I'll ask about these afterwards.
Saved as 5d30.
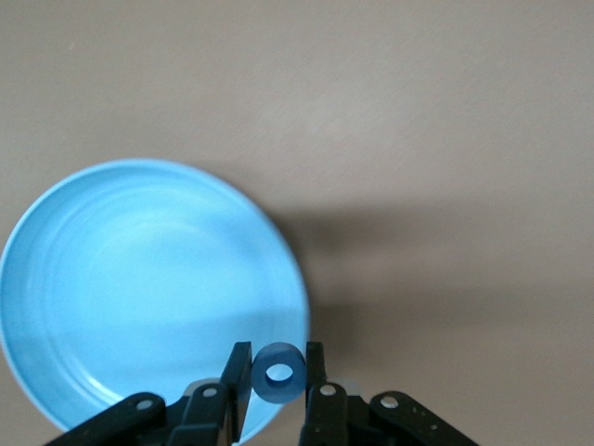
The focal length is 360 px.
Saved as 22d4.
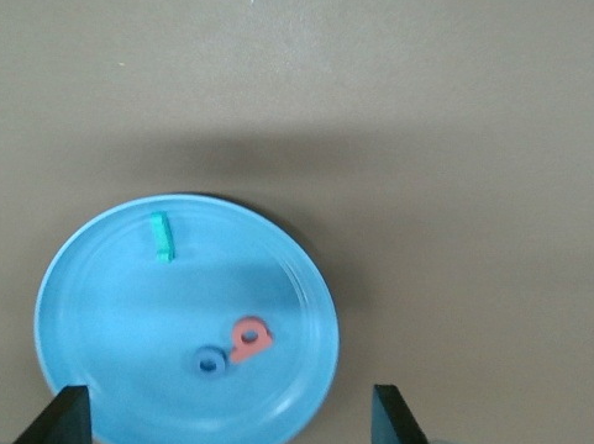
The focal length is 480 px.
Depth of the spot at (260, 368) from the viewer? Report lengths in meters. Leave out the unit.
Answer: 0.334
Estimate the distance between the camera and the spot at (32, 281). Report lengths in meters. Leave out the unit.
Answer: 0.318
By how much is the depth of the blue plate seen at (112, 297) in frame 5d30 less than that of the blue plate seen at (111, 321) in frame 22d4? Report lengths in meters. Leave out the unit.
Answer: 0.079
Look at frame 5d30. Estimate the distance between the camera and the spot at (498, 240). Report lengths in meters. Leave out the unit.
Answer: 0.225
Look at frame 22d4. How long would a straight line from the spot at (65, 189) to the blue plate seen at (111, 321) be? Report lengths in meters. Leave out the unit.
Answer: 0.095
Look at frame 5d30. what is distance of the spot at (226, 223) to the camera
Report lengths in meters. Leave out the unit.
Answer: 0.223
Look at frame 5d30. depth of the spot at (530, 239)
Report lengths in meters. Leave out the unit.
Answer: 0.224
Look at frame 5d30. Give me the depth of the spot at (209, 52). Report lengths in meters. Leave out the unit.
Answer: 0.221
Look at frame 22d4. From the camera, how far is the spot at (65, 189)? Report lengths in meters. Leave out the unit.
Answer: 0.303
